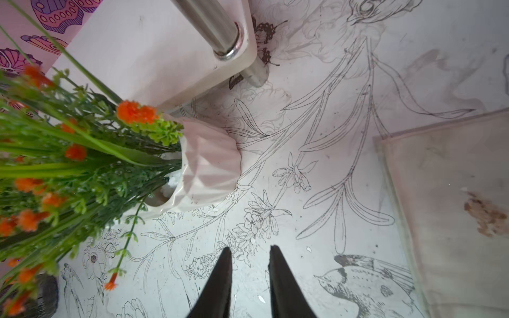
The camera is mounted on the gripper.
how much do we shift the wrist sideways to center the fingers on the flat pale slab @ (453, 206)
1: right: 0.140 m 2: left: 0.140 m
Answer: 1
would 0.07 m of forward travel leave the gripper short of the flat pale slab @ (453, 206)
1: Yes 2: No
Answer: 2
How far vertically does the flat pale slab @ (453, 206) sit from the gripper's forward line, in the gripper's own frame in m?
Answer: up: 0.004 m
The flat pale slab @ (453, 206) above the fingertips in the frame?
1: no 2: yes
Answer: 2
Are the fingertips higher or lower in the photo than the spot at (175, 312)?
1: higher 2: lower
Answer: 1
